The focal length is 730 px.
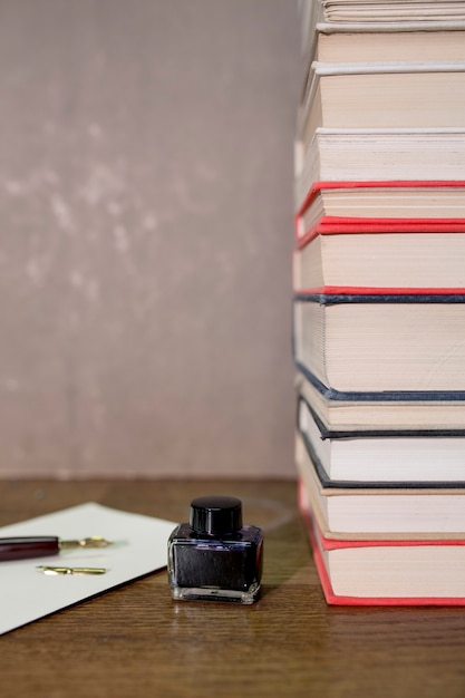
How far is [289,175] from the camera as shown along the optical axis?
3.16 ft

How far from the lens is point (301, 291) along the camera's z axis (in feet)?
2.58

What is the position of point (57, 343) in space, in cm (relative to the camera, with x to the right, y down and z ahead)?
(-24, -1, 99)

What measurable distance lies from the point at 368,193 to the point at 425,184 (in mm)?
41

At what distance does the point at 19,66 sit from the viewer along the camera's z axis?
3.16 feet

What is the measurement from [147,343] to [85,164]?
251 mm

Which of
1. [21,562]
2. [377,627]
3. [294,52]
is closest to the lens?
[377,627]

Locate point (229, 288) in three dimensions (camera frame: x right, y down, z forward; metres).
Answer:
(0.00, -0.08, 0.98)

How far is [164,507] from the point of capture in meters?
0.84

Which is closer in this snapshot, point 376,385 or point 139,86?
point 376,385

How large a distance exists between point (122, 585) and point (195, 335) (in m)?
0.44

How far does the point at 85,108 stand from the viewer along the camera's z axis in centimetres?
96

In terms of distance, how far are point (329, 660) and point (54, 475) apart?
61 centimetres

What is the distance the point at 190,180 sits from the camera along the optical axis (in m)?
0.97

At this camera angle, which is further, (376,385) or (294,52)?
(294,52)

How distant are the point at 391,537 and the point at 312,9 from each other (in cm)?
43

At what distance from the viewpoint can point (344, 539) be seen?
548 mm

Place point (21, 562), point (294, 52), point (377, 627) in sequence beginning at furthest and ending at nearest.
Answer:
point (294, 52), point (21, 562), point (377, 627)

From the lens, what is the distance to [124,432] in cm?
100

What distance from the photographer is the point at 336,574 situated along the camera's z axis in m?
0.56

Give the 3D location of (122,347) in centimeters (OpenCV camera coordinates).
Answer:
(-15, 0, 99)

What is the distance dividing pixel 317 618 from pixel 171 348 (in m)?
0.51

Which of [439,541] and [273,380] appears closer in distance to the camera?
[439,541]
